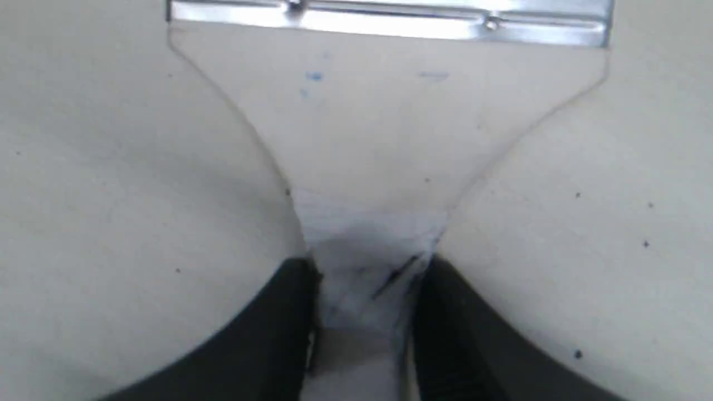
Prompt: How far is the point at [487, 125] from the point at [360, 342] (millimeters)? Reply in plain English.
Response: Measured point to point, the point at [487, 125] and the point at [360, 342] are 56 millimetres apart.

Prompt: For the log: distance between the point at [189, 171] and the point at [428, 71] (millimeters)? Reply in plain English.
Response: The point at [189, 171] and the point at [428, 71] sit about 59 millimetres from each other.

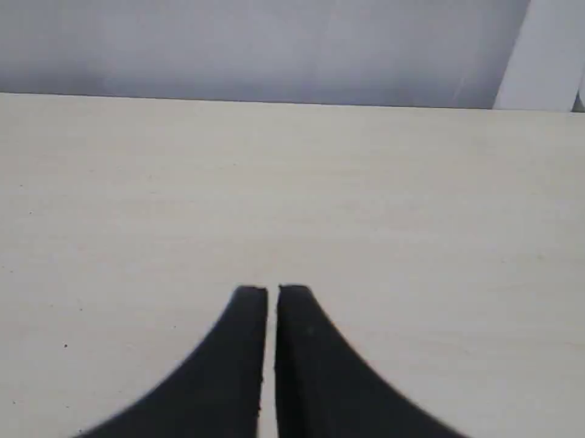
Prompt: How far is the point at [3, 28] from the point at [162, 302] (millimeters)? Reply in plain English.
Response: Measured point to point, the point at [3, 28] and the point at [162, 302] are 466 millimetres apart.

Prompt: For the log: distance between the point at [35, 255] and the point at [31, 305] (millimeters)? Reply in plain English.
Response: The point at [35, 255] and the point at [31, 305] sit about 57 millimetres from each other.

